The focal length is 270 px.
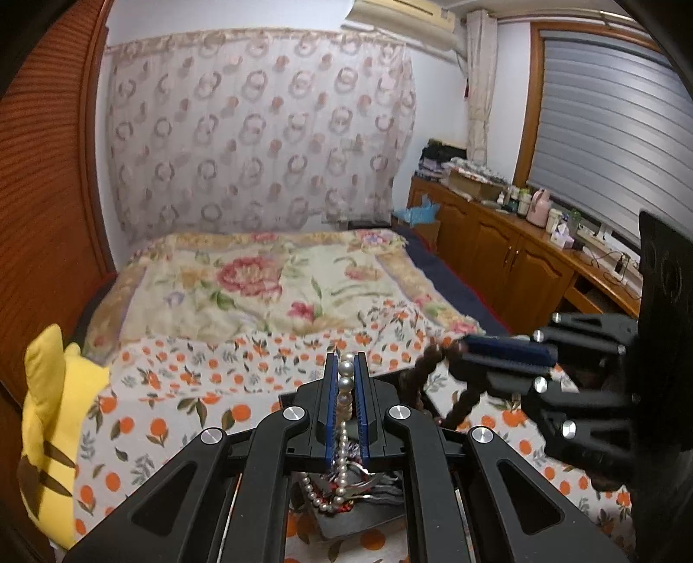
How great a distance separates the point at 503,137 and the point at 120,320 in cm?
247.5

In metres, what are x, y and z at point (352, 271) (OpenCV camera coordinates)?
(0.026, -0.095, 1.081)

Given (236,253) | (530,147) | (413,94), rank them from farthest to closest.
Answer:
(413,94)
(530,147)
(236,253)

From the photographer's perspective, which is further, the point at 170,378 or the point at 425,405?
the point at 170,378

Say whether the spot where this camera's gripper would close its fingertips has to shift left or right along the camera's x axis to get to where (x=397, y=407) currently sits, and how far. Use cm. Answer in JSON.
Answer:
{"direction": "right", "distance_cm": 1.7}

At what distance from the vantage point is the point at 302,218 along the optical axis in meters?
2.00

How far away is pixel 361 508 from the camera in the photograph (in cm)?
17.5

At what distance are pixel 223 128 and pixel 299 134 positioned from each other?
1.776 ft

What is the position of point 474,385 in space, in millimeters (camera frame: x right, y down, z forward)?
(67, 47, 122)

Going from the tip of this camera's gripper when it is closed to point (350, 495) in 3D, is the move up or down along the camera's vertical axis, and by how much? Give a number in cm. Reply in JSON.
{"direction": "down", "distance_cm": 12.7}

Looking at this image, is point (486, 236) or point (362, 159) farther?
point (362, 159)

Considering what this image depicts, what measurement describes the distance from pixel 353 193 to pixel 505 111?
4.747ft

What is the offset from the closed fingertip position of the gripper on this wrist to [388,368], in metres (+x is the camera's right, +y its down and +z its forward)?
(0.095, 0.133, 0.456)

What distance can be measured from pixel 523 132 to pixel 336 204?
5.211ft

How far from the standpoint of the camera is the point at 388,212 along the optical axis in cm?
212.9

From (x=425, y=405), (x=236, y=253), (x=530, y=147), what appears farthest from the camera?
(x=530, y=147)

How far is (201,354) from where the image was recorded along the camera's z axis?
511 millimetres

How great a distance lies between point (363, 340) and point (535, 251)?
112.5cm

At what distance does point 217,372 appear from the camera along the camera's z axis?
51.0 cm

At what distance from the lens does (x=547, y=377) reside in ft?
0.33

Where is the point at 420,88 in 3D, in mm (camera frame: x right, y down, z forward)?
(597, -1666, 1615)

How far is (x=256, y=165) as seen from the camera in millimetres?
1633

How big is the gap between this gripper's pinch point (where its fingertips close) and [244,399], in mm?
184

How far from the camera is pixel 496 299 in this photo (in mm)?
1456

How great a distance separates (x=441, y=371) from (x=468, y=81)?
2.40 meters

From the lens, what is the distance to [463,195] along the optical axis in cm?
159.8

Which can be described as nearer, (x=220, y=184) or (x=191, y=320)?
(x=191, y=320)
